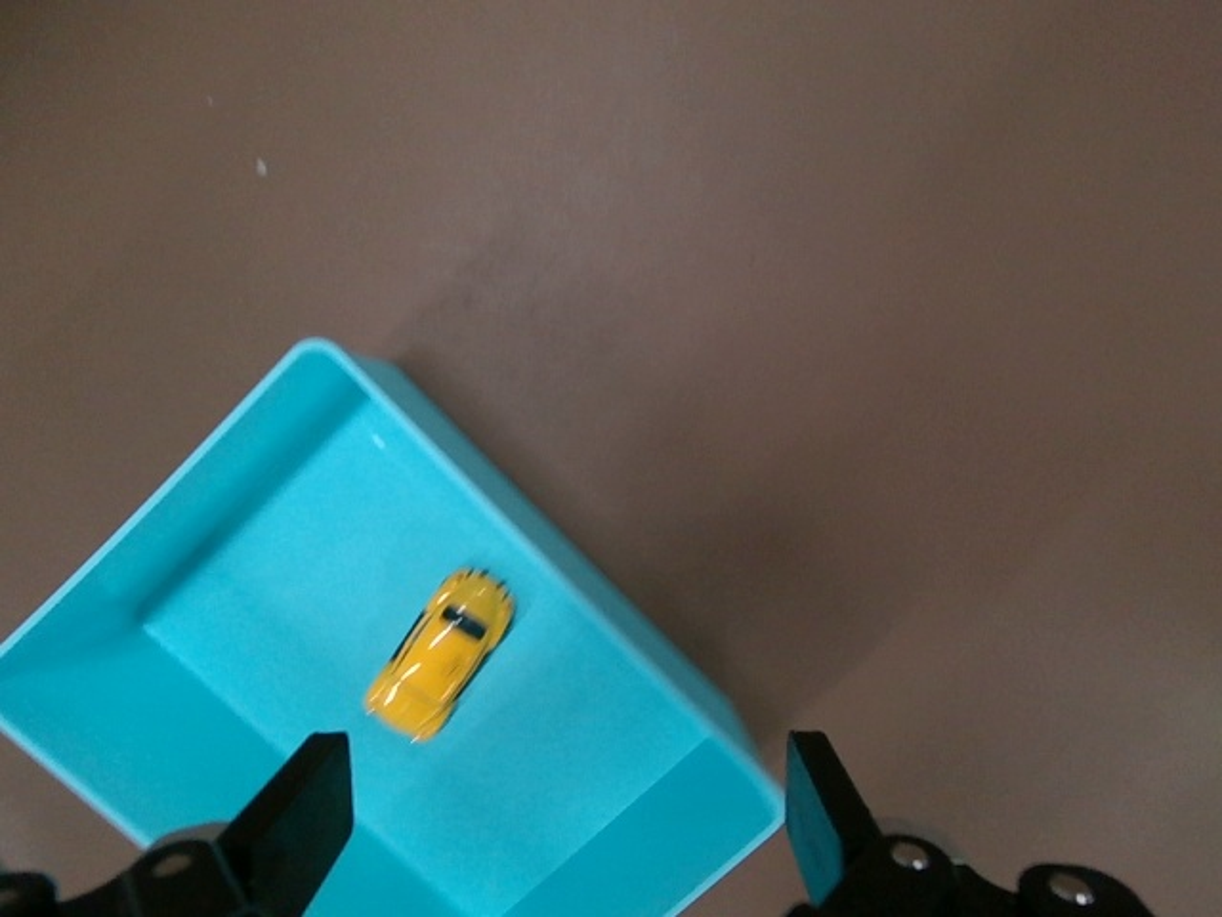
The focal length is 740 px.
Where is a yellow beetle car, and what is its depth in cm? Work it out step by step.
Location: (464, 619)
Edges: (393, 727), (491, 579)
Apparent span = sqrt((491 - 393)^2 + (727 - 579)^2) = 178 px
Actual span: about 10.3 cm
Depth = focal length * actual span / apparent span = 740 * 10.3 / 178 = 42.8 cm
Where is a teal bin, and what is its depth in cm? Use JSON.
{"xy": [592, 782], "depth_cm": 46.0}
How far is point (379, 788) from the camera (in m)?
0.460
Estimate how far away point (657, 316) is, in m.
0.415
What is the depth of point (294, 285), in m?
0.410
